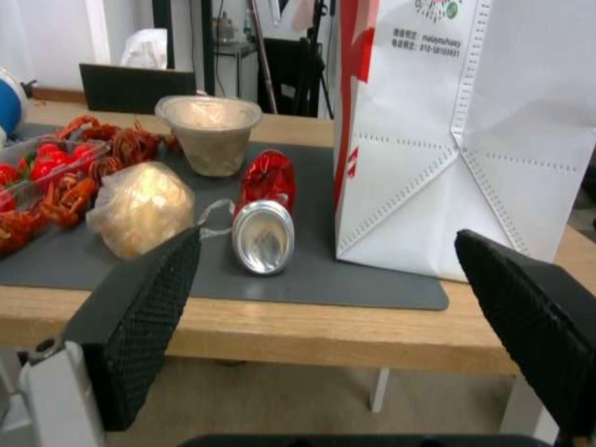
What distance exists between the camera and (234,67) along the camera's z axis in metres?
1.86

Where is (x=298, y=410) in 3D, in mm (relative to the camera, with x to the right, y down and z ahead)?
(4, 500, 1105)

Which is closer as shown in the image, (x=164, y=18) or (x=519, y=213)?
(x=519, y=213)

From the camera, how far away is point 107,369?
0.228ft

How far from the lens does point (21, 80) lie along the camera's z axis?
2.703ft

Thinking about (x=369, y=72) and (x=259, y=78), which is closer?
(x=369, y=72)

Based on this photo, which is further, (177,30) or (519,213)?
(177,30)

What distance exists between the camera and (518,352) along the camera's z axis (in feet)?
0.29

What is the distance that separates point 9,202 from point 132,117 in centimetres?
46.8

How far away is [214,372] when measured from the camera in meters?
1.19

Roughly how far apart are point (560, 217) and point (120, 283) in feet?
1.10

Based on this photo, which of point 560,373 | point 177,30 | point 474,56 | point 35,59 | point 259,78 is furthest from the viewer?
point 259,78

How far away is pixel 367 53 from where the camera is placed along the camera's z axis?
0.25 metres

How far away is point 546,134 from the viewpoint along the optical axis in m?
0.25

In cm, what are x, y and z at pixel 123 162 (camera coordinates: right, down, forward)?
(-25.8, -6.8, 45.7)

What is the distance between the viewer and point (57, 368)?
0.217 feet

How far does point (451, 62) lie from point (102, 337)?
27.4 cm

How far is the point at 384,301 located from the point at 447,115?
0.13m

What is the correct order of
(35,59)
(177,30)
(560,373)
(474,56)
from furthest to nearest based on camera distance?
(177,30) > (35,59) > (474,56) > (560,373)

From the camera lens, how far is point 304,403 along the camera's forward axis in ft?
3.70

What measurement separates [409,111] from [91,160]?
0.40 m

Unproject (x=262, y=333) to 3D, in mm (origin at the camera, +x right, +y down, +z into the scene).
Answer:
(-27, 63, 238)

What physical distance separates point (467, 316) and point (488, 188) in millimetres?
88
